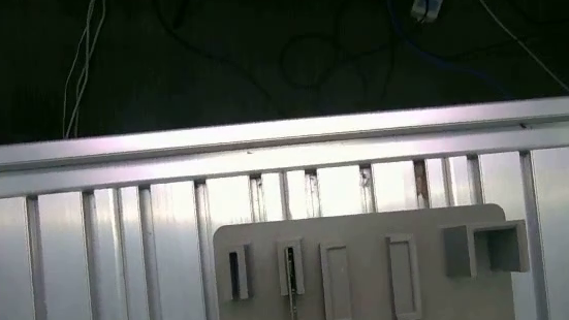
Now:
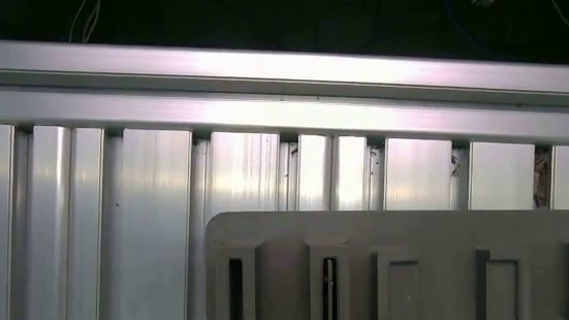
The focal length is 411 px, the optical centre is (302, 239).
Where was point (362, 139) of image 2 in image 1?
[302, 171]
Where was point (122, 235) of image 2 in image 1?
[157, 252]
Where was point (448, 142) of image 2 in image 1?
[357, 166]
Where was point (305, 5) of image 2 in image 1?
[270, 41]
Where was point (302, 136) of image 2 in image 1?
[263, 175]
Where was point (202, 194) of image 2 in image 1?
[205, 220]
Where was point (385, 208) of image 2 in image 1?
[322, 214]
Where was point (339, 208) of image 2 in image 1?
[293, 217]
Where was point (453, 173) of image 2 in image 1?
[365, 185]
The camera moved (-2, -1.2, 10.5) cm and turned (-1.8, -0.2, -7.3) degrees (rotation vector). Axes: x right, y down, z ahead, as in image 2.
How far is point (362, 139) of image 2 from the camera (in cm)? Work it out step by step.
Match in image 1: (302, 171)
Lens distortion: small
Without the rotation = (302, 171) rotated by (1.8, 0.2, 7.3) degrees = (313, 158)
Disparity in x = 313 − 362 = -49 px
Pixels from centre = 313 − 302 = 11 px
Depth = (focal length × move right − pixels from centre × move ahead) ÷ disparity = (411 × (-2) − 11 × 10.5) ÷ (-49) = (-822 − 115.5) ÷ (-49) = -937.5 ÷ (-49) = 19.1 cm
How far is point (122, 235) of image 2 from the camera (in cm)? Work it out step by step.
Match in image 1: (157, 252)
Lens distortion: small
Without the rotation = (157, 252) rotated by (1.8, 0.2, 7.3) degrees = (159, 221)
Disparity in x = 159 − 122 = 37 px
Pixels from centre = 159 − 302 = -143 px
Depth = (focal length × move right − pixels from centre × move ahead) ÷ disparity = (411 × (-2) − (-143) × 10.5) ÷ 37 = (-822 − (-1501.5)) ÷ 37 = 679.5 ÷ 37 = 18.4 cm
